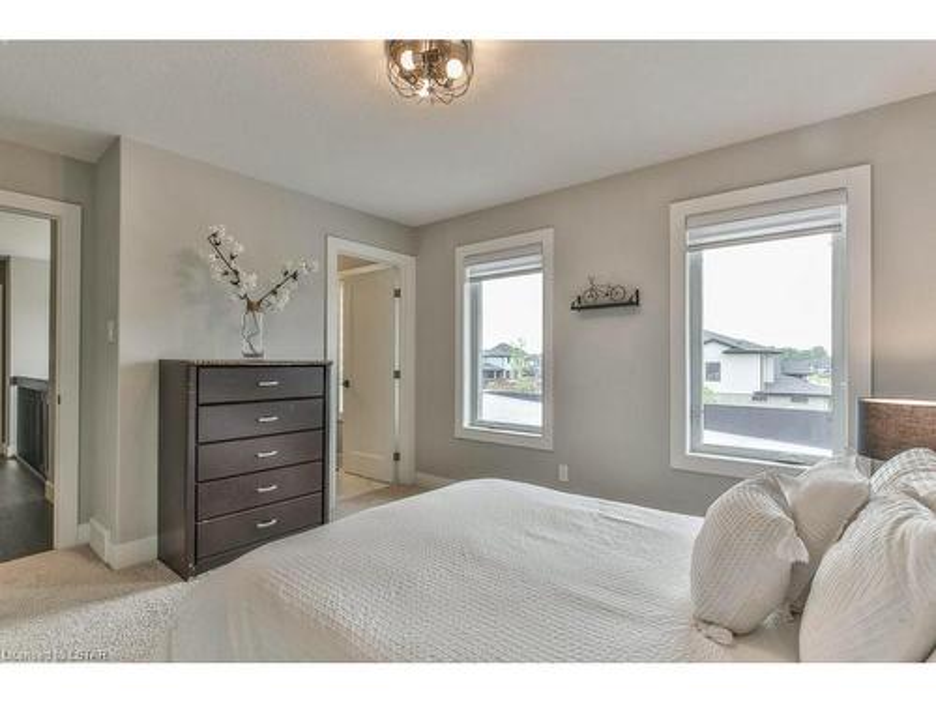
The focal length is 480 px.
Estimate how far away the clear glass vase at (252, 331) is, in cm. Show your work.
Edges: (251, 310), (253, 358)
Actual size ≈ 31.3 cm
Size in pixels = √((253 − 251)² + (358 − 310)²) = 48 px
Depth = focal length × actual size ÷ size in pixels = 480 × 31.3 ÷ 48 = 313.0 cm
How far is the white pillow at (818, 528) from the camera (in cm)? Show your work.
Edges: (797, 475), (802, 608)
Actual size ≈ 31.4 cm
Size in pixels = √((802 − 797)² + (608 − 475)²) = 133 px
Depth = focal length × actual size ÷ size in pixels = 480 × 31.4 ÷ 133 = 113.3 cm
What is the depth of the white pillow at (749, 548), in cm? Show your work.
Edges: (748, 478), (748, 634)
Actual size ≈ 32.9 cm
Size in pixels = 634 − 478 = 156 px
Depth = focal length × actual size ÷ size in pixels = 480 × 32.9 ÷ 156 = 101.2 cm
